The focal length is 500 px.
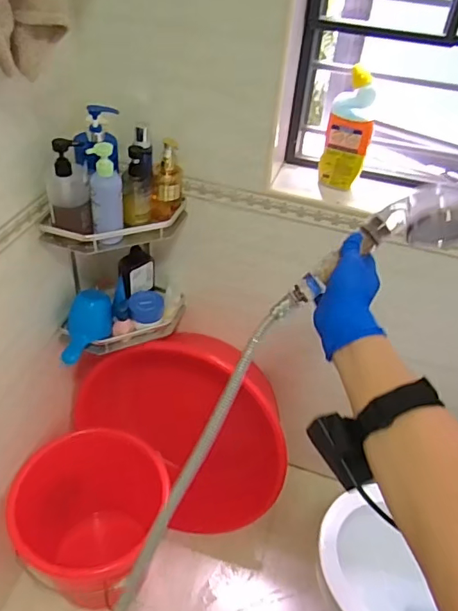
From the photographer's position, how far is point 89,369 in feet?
4.365

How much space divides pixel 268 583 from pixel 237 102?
1212 mm

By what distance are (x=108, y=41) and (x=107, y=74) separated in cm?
5.8

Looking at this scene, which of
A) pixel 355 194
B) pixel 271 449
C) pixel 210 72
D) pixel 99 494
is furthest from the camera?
pixel 99 494

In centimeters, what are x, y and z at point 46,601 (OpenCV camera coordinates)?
(-43.5, 70.4, 120.0)

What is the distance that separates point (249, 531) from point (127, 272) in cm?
81.7

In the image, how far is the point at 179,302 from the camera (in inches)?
49.26

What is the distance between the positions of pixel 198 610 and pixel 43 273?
0.923m

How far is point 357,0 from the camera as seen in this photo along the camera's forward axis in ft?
3.514

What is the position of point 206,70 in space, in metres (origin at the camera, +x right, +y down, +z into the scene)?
(-0.042, -0.444, 0.936)

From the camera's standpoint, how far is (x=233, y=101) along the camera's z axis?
95.9cm

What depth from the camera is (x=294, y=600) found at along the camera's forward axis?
1334mm

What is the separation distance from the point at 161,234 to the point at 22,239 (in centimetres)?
27.3

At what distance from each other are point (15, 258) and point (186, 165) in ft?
1.303

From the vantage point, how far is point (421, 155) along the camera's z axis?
1194mm

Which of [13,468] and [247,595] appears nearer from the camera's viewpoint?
[13,468]

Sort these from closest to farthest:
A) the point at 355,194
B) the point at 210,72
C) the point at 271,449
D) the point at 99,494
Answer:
the point at 210,72 < the point at 355,194 < the point at 271,449 < the point at 99,494

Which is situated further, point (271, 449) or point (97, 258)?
point (97, 258)

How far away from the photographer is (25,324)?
41.81 inches

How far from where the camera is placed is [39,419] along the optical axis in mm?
1201

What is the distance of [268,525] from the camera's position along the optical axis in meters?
1.422

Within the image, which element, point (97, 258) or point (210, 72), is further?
point (97, 258)

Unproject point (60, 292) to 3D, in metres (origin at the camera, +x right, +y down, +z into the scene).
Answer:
(-0.392, -0.031, 1.158)
